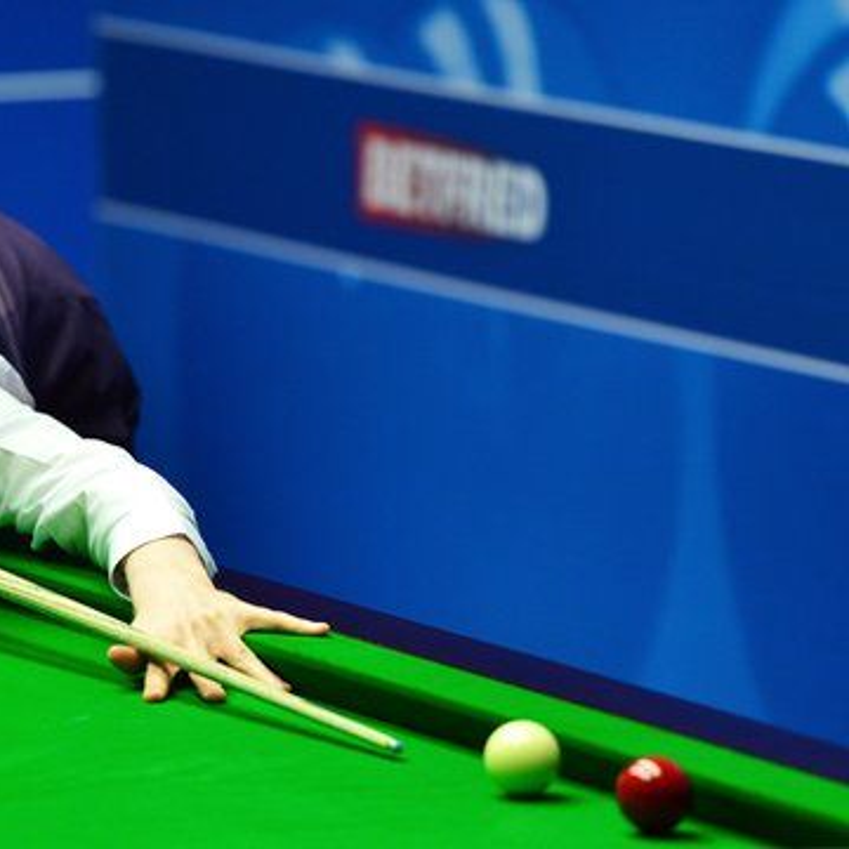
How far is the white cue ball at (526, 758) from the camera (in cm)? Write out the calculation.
Opposite edges: (521, 719), (521, 798)
Real size ≈ 5.8 cm
Size in the image = 798 - 719 = 79 px
Focal length ≈ 11050 px
Depth = focal length × real size / size in the image = 11050 × 5.8 / 79 = 811.3 cm
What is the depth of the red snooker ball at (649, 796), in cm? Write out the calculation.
Opposite edges: (653, 755), (653, 836)
Real size ≈ 5.9 cm
Size in the image = 836 - 755 = 81 px
Depth = focal length × real size / size in the image = 11050 × 5.9 / 81 = 804.9 cm
